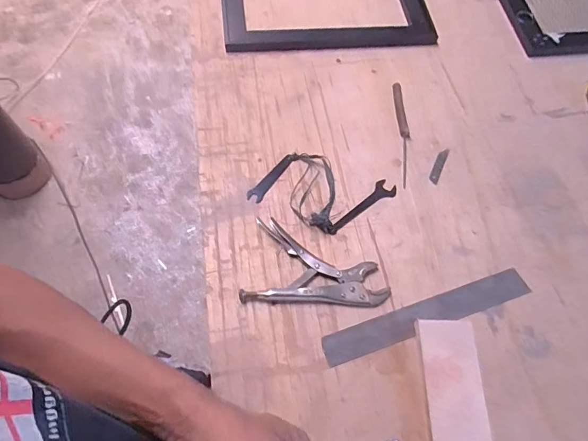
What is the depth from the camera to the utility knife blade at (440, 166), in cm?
75.7
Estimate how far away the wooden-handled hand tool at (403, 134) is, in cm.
77.1
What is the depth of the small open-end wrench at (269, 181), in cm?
71.6
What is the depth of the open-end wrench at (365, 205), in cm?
70.5
